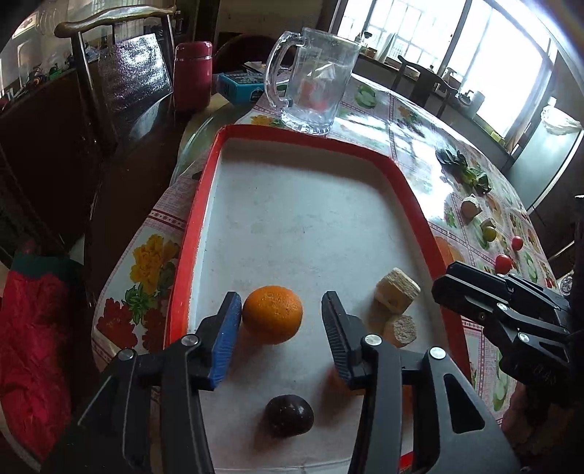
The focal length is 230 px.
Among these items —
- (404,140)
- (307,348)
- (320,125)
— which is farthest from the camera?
(404,140)

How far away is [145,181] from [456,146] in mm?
656

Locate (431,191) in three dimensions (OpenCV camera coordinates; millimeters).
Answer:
(234, -74, 287)

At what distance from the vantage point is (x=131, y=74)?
347 mm

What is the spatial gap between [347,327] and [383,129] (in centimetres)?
40.5

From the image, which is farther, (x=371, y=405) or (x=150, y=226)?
(x=150, y=226)

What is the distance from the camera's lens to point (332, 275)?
16.8cm

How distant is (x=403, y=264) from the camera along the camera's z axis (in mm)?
189

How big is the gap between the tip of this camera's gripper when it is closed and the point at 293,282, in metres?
0.029

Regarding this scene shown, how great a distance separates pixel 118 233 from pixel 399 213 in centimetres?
29.5

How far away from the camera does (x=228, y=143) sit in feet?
0.708

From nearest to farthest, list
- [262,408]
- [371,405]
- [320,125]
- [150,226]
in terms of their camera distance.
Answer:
[371,405] → [262,408] → [150,226] → [320,125]

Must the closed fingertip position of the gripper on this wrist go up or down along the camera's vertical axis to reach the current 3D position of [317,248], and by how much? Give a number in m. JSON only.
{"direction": "up", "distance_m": 0.027}

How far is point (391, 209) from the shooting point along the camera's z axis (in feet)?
0.752

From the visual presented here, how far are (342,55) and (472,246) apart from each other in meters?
0.317

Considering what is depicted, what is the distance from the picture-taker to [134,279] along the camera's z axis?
0.448ft

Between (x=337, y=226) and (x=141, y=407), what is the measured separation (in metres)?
0.190

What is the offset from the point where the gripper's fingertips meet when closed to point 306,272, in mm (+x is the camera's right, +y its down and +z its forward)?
(19, -10, 34)

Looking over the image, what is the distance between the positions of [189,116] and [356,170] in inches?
11.61

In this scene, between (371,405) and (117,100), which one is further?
(117,100)

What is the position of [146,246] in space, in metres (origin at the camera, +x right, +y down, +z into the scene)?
(-0.104, 0.006, 0.152)

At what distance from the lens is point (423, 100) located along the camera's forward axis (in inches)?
41.11

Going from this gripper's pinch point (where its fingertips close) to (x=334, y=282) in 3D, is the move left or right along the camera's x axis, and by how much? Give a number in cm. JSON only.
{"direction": "right", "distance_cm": 4.1}

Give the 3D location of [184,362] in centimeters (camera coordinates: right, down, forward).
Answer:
(-3.3, 4.2, 6.3)

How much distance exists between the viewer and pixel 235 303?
0.111 meters

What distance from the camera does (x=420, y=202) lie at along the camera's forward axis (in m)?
0.261

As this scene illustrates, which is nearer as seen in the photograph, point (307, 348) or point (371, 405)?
point (371, 405)
